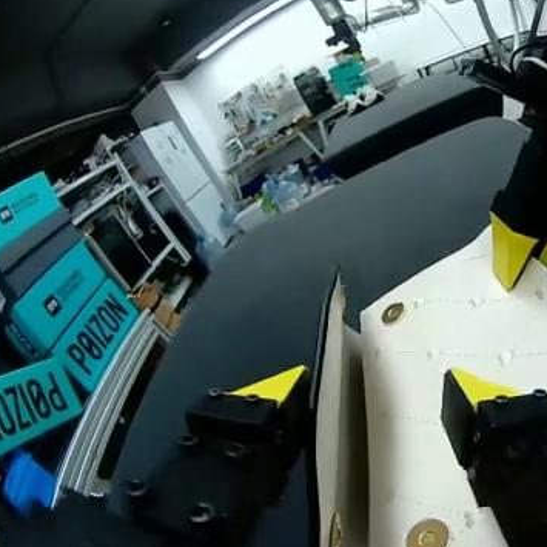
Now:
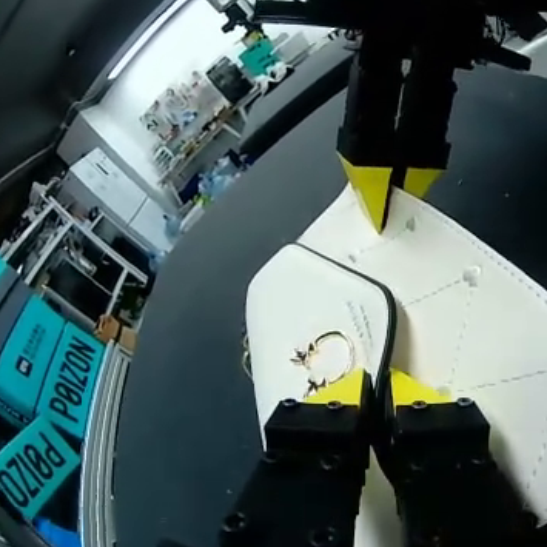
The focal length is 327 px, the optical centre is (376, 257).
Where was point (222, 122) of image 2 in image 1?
[299, 130]
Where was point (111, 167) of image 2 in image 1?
[181, 143]
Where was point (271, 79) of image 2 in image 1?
[360, 101]
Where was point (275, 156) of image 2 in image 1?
[367, 182]
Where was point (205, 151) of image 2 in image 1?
[276, 154]
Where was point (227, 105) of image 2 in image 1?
[307, 115]
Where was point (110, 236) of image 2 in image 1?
[164, 208]
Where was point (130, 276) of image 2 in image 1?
[174, 252]
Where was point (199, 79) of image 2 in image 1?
[285, 82]
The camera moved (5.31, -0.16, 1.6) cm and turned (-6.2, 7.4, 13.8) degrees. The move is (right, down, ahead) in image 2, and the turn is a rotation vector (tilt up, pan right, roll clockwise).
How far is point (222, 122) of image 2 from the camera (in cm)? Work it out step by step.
Match in image 1: (299, 130)
Lens distortion: too large to triangulate
Estimated depth ≈ 399.1 cm
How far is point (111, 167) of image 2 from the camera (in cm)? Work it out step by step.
Match in image 1: (181, 143)
Lens distortion: too large to triangulate
Estimated depth ≈ 334.4 cm
